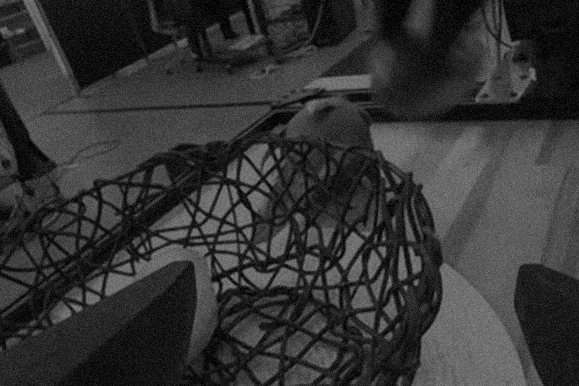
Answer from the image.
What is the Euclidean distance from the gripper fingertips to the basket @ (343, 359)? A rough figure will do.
25 cm
